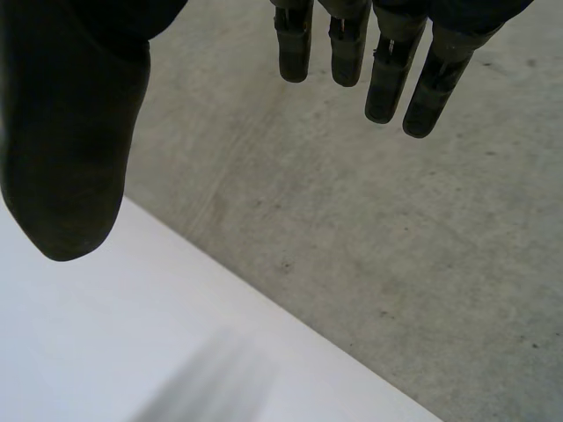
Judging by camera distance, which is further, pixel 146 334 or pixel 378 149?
pixel 378 149

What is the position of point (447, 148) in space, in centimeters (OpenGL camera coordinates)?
(29.0, 10.3, -59.1)

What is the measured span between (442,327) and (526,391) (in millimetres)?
170

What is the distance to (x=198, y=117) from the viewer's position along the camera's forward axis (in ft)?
2.293

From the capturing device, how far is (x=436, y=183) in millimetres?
600

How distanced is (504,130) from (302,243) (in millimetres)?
396

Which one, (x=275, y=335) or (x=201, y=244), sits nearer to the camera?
(x=275, y=335)

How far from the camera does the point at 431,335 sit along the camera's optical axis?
62.2 centimetres

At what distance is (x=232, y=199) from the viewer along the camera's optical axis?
2.282ft

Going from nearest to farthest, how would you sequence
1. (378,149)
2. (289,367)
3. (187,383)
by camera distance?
(187,383), (289,367), (378,149)

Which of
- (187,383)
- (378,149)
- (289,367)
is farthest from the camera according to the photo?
(378,149)

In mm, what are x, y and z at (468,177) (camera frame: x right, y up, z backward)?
(324, 53, -587)

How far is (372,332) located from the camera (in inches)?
25.54

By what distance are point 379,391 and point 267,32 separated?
0.684 metres

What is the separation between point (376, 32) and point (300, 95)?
0.170m

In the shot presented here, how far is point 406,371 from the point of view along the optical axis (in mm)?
639

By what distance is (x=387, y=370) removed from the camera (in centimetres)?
64.7

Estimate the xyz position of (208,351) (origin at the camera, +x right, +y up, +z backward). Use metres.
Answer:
(-0.092, -0.187, -0.450)

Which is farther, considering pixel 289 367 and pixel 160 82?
pixel 160 82

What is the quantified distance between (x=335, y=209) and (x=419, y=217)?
14.7cm

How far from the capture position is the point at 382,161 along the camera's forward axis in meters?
0.619

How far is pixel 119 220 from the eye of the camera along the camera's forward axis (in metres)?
0.647

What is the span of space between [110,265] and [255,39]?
0.479 meters
